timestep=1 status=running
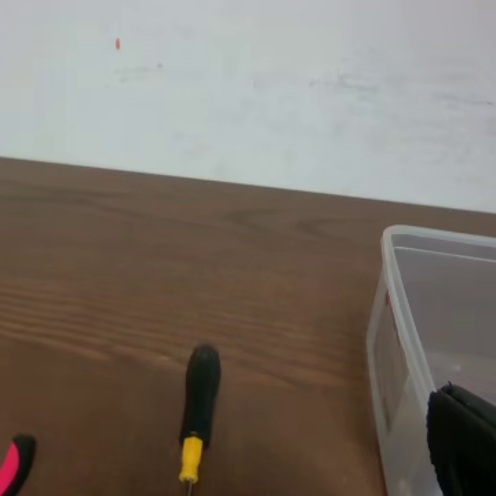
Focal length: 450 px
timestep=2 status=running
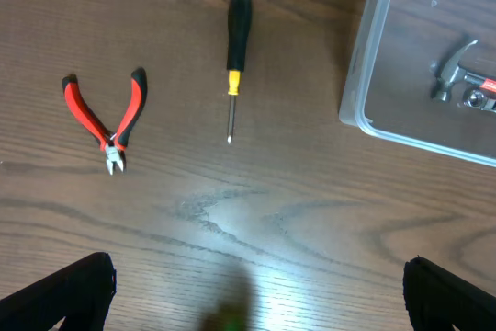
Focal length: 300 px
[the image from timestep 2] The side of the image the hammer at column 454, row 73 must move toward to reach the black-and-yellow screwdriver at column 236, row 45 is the left.
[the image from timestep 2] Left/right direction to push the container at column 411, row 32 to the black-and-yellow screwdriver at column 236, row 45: left.
